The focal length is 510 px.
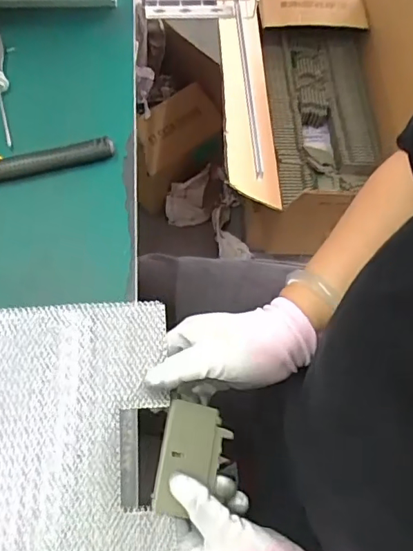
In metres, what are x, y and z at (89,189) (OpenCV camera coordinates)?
(-0.113, -0.083, 0.486)

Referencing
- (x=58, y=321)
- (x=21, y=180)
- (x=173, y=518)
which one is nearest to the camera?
(x=173, y=518)

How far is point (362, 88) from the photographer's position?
1166 mm

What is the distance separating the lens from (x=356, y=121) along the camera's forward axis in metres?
1.17

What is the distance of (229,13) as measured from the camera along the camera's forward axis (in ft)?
2.86

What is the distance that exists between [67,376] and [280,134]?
0.82 m

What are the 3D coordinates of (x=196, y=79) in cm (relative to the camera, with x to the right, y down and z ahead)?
(-2.6, -48.8, 127.2)

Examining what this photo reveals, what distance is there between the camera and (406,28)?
45.54 inches

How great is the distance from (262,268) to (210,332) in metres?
0.25

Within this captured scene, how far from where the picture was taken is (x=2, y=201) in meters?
0.48

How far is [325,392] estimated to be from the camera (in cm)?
31.7

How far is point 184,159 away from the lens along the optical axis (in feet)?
4.09

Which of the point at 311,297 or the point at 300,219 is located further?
the point at 300,219

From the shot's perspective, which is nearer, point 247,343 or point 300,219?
point 247,343

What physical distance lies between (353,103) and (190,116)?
0.37 m

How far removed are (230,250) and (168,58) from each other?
1.630ft

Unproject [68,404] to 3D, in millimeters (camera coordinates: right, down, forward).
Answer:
(-110, 102, 394)

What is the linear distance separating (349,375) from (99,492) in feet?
0.68

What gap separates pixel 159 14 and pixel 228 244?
0.53 metres

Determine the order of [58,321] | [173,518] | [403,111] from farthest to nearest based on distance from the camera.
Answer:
[403,111] > [58,321] > [173,518]

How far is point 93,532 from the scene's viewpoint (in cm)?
35.9

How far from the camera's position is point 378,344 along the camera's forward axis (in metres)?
0.29
